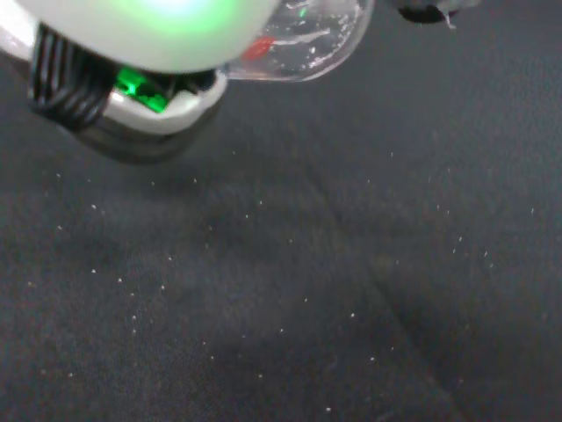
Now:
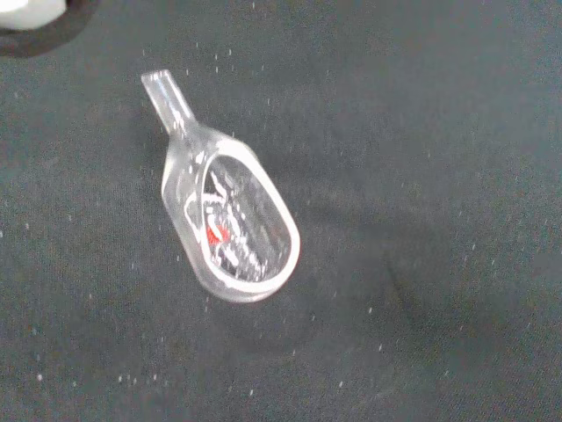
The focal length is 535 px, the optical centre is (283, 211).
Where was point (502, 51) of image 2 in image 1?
[446, 61]
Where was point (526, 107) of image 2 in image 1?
[481, 109]
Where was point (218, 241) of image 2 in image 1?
moved
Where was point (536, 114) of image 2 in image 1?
[493, 114]
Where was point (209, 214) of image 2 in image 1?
moved
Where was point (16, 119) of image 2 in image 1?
out of view
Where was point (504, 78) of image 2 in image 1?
[453, 84]
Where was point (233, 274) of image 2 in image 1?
moved
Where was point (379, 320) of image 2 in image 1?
[363, 331]
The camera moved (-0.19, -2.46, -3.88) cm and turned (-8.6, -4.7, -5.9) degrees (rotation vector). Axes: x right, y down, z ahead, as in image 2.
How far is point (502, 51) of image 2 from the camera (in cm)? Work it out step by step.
Match in image 1: (446, 61)
Lens distortion: small
Corrected for the turn = (446, 61) rotated by (8.6, 4.7, 5.9) degrees = (526, -14)
Shift in y = -14 - 51 = -65 px
Pixels from centre = -14 - 211 = -225 px
Depth = (focal length * move down - pixels from centre * move ahead) / shift = (535 * (-2.46) - (-225) * (-3.88)) / (-65) = (-1316.1 - 873) / (-65) = -2189.1 / (-65) = 33.7 cm
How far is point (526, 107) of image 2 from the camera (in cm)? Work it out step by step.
Match in image 1: (481, 109)
Lens distortion: small
Corrected for the turn = (481, 109) rotated by (8.6, 4.7, 5.9) degrees = (556, 43)
Shift in y = 43 - 107 = -64 px
Pixels from centre = 43 - 211 = -168 px
Depth = (focal length * move down - pixels from centre * move ahead) / shift = (535 * (-2.46) - (-168) * (-3.88)) / (-64) = (-1316.1 - 651.84) / (-64) = -1967.94 / (-64) = 30.7 cm
